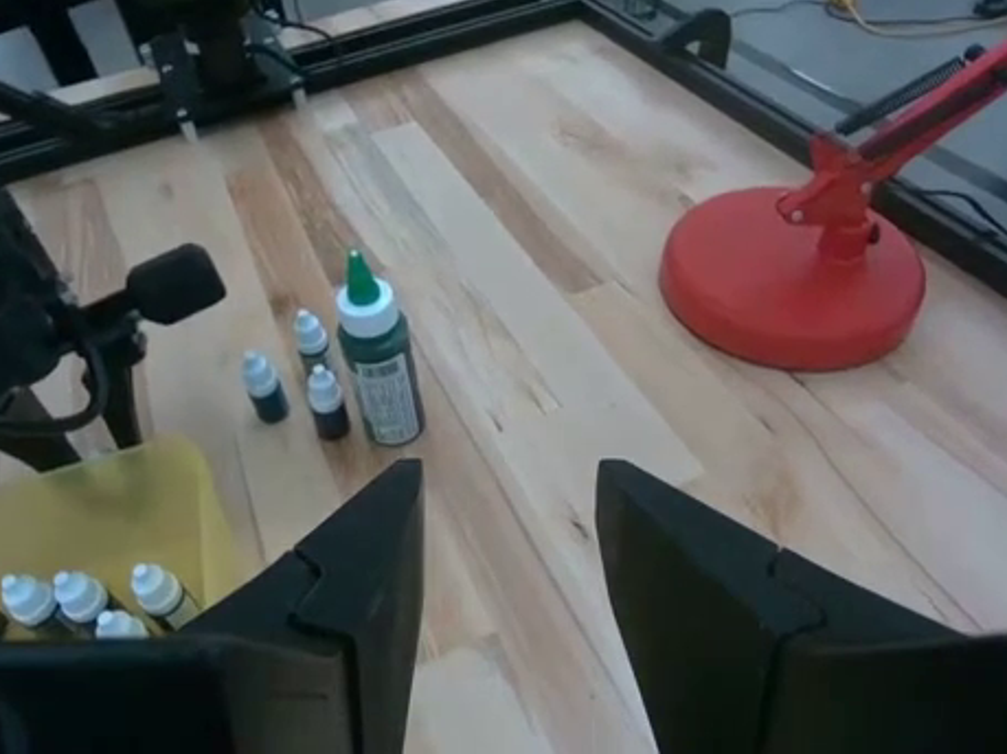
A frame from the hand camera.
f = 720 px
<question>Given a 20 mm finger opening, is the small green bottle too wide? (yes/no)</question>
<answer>Yes</answer>
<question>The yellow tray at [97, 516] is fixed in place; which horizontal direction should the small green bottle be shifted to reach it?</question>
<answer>Left</answer>
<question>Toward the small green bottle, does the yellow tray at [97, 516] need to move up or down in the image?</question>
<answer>Up</answer>
